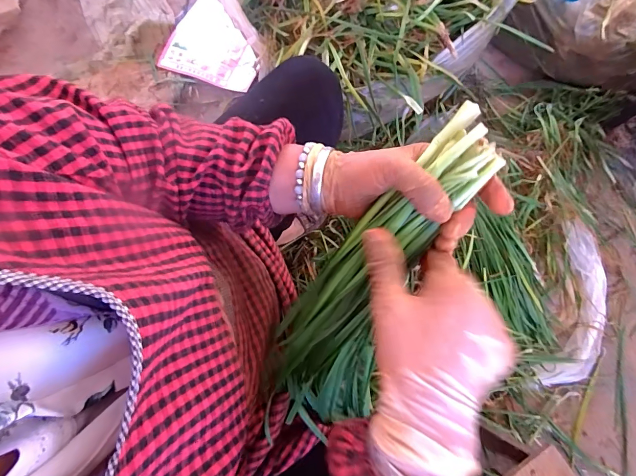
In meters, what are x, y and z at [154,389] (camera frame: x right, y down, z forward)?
(-0.097, 0.090, 0.207)

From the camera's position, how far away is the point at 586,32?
803 mm

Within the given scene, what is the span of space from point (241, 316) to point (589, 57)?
107.6cm

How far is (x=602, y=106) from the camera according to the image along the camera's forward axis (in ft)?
3.315

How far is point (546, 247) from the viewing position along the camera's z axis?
895mm

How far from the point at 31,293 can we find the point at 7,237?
34 mm

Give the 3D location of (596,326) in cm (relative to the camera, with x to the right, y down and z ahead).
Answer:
(64.8, 20.6, 81.6)

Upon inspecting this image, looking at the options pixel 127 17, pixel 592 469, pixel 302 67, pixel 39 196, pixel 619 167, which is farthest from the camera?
pixel 127 17

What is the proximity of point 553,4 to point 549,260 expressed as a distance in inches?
23.70

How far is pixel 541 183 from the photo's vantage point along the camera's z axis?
0.899 m

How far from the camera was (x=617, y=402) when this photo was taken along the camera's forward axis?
84.6cm

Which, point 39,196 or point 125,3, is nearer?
point 39,196

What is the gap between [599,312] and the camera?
0.829 m

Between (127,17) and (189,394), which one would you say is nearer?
(189,394)

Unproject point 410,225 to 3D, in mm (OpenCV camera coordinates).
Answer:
(75, -10, 281)

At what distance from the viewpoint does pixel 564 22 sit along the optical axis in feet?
2.697

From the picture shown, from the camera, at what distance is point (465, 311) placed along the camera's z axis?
231 millimetres

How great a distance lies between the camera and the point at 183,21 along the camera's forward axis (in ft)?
3.550

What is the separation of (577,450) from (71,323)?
1050 mm

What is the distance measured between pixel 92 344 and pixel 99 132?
160 millimetres

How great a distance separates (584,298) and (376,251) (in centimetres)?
84.6

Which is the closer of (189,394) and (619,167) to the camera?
(189,394)

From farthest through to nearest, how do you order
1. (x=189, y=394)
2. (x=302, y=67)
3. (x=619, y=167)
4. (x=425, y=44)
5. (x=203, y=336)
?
(x=619, y=167), (x=425, y=44), (x=302, y=67), (x=203, y=336), (x=189, y=394)
